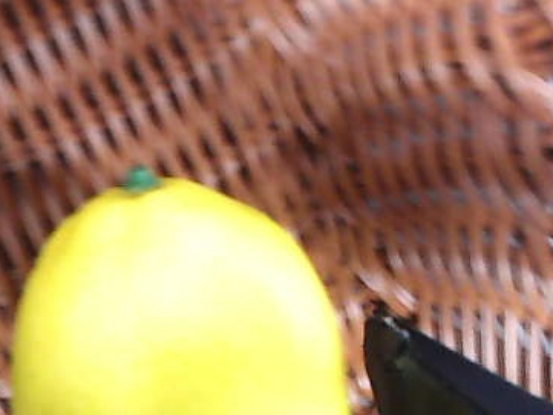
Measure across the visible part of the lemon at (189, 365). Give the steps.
Physical span ≈ 5.5 cm
Edge pixels: (13, 365), (343, 365)
Span in pixels = 343 − 13 = 330 px
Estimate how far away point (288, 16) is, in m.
0.142
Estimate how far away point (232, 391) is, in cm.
10.3
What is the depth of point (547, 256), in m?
0.126
